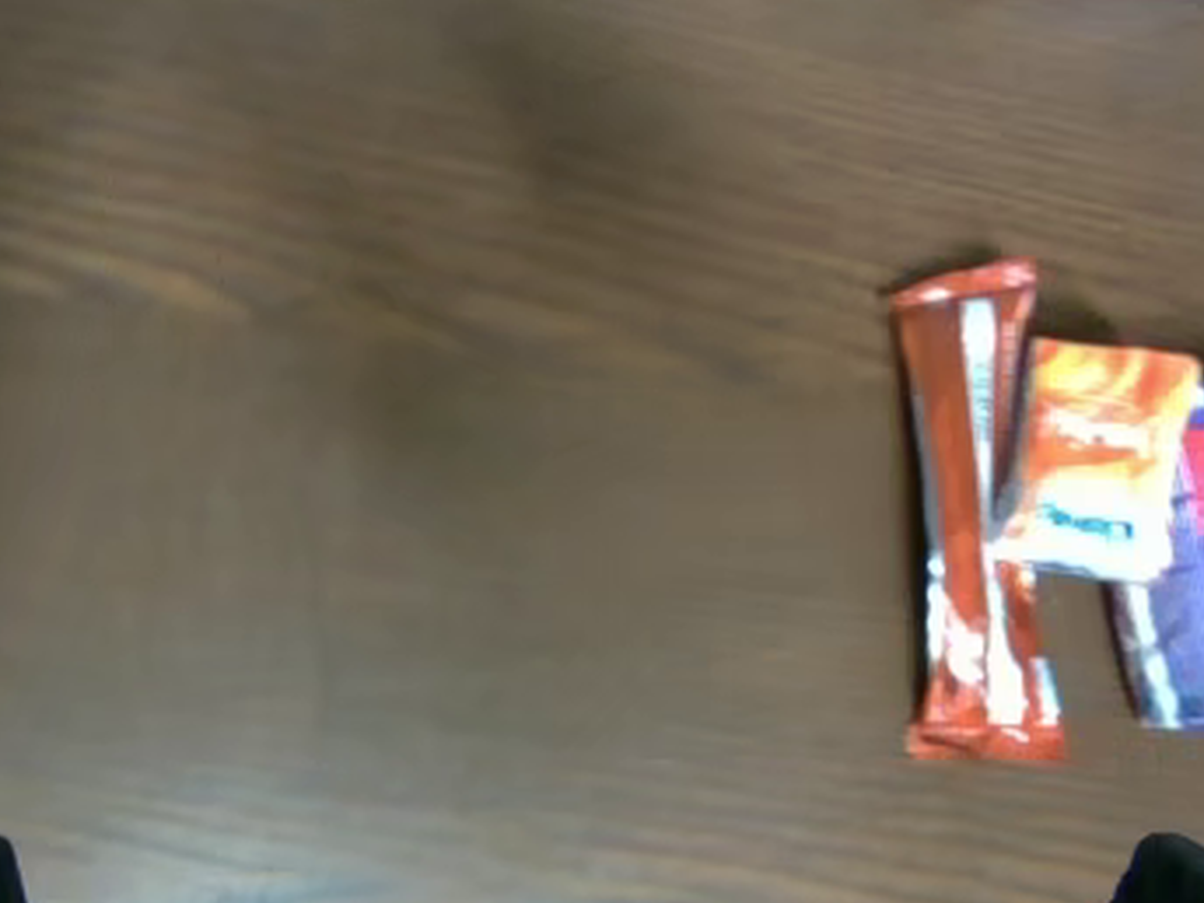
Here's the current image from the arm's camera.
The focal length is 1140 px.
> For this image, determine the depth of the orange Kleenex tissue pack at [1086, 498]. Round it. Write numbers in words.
thirty-six centimetres
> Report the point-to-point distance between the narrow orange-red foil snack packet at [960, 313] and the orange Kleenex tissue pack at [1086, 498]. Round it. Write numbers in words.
eight centimetres
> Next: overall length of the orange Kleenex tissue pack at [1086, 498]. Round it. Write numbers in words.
seven centimetres
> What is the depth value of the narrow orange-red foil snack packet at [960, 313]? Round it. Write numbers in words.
forty-one centimetres
